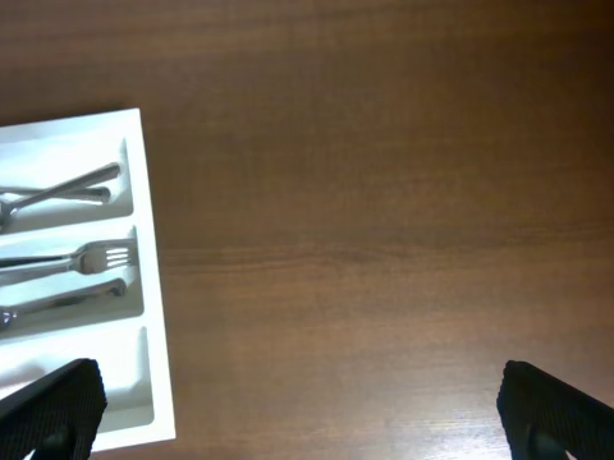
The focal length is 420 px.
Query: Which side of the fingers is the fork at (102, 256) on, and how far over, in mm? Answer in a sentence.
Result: In the left-right direction, the fork at (102, 256) is displaced from the claw by 214 millimetres left.
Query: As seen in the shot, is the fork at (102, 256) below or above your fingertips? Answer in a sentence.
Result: The fork at (102, 256) appears above the fingertips in the shot.
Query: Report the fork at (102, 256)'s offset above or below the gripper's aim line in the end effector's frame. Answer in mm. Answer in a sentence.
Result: The up/down offset of the fork at (102, 256) from the tool axis, in the gripper frame, is 144 millimetres down.
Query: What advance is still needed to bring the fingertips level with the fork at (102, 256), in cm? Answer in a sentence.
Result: The forward offset of the fork at (102, 256) from the gripper's fingertips along the tool axis is 32.5 centimetres.
